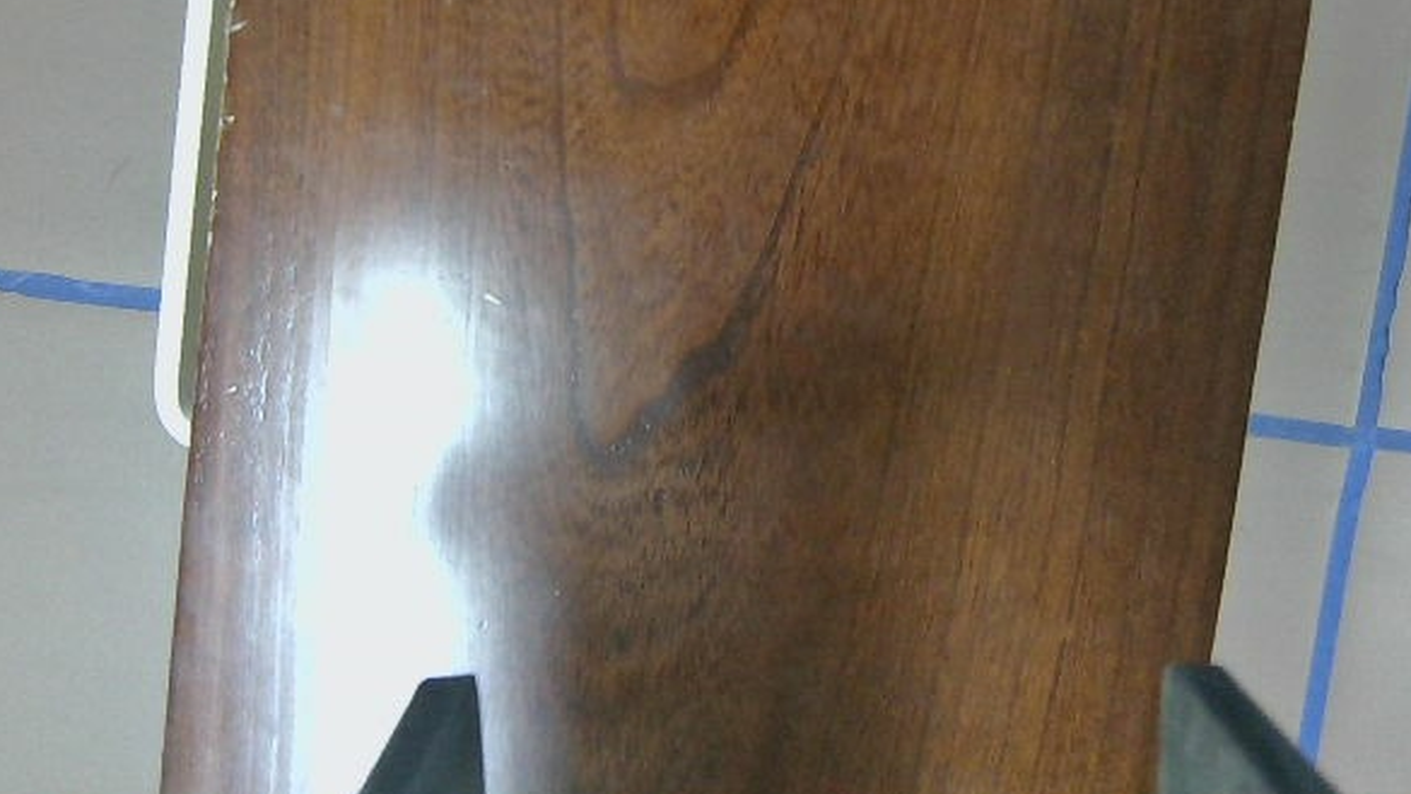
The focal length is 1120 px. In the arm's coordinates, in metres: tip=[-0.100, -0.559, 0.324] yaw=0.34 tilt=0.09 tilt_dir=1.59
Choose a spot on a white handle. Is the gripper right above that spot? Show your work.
White handle: at (167, 351)
Spot straight below the gripper: (768, 513)
Gap right in the image ≈ -0.184 m
Gap up in the image ≈ 0.038 m
Image right, in the arm's axes = (cos(yaw), sin(yaw)) = (cos(0.34), sin(0.34)) = (0.943, 0.333)
Image up, in the arm's axes = (-sin(yaw), cos(yaw)) = (-0.333, 0.943)
Move = gap right × image right + gap up × image up = -0.184 × (0.943, 0.333) + 0.038 × (-0.333, 0.943) = (-0.186, -0.025) m
New position = tip + move = (-0.100, -0.559) + (-0.186, -0.025) = (-0.286, -0.584) m
Distance to move = √((-0.186)² + (-0.025)²) = 0.188 m
Lined up (within 0.02 m)? 0.188 ≥ 0.02, so no
